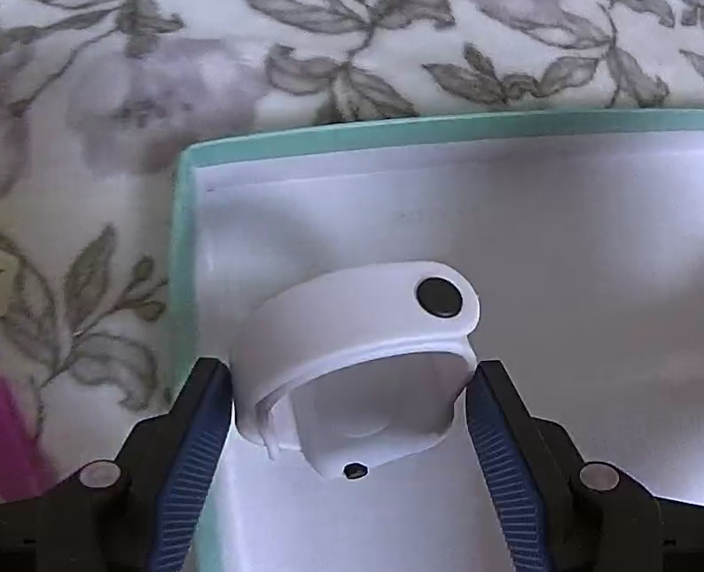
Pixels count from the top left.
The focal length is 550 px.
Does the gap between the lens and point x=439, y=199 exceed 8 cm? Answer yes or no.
Yes

